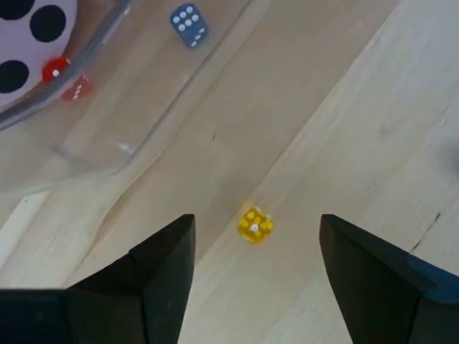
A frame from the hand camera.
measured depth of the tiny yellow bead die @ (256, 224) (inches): 5.6
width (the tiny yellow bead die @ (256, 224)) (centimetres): 1.5
